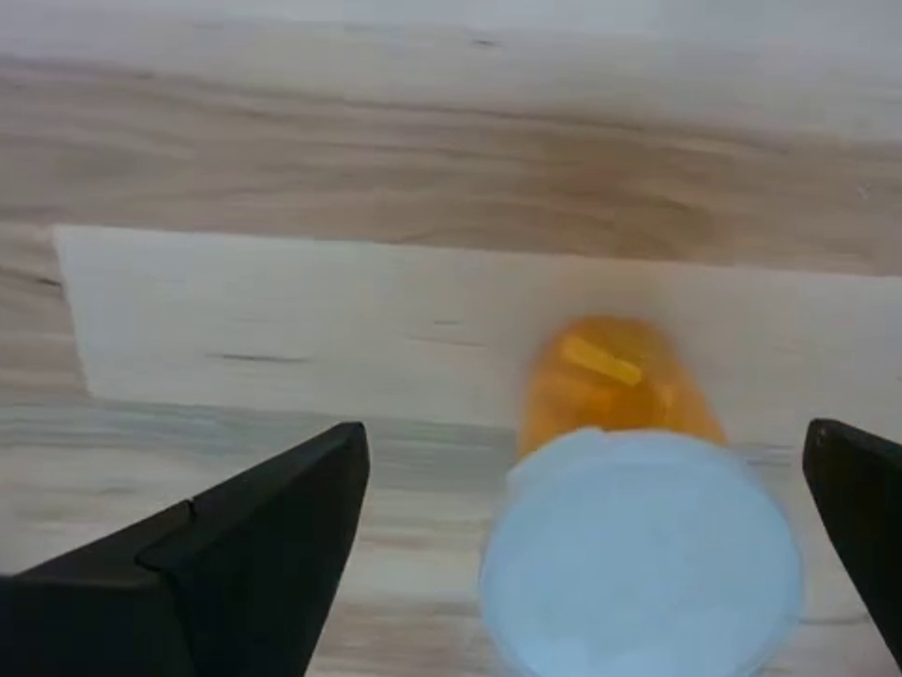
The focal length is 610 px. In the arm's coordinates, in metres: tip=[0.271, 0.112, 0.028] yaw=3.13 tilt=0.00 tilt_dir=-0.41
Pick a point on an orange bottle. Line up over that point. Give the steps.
Orange bottle: pixel (628, 508)
Going straight down, the gripper lands at: (586, 450)
Error right in the image ≈ 0.004 m
Error up in the image ≈ 0.005 m, ignoring height (the point only appears below the landing spot because of the viewpoint)
Image right, in the arm's axes = (cos(yaw), sin(yaw)) = (cos(3.13), sin(3.13)) = (-1.000, 0.012)
Image up, in the arm's axes = (-sin(yaw), cos(yaw)) = (-0.012, -1.000)
Move = error right * image right + error up * image up = 0.004 * (-1.000, 0.012) + 0.005 * (-0.012, -1.000) = (-0.004, -0.005) m
Target = tip + move = (0.271, 0.112) + (-0.004, -0.005) = (0.267, 0.107) m
Distance to move = sqrt((-0.004)^2 + (-0.005)^2) = 0.006 m
Lined up before the move (within 0.02 m)? 0.006 < 0.02, so yes
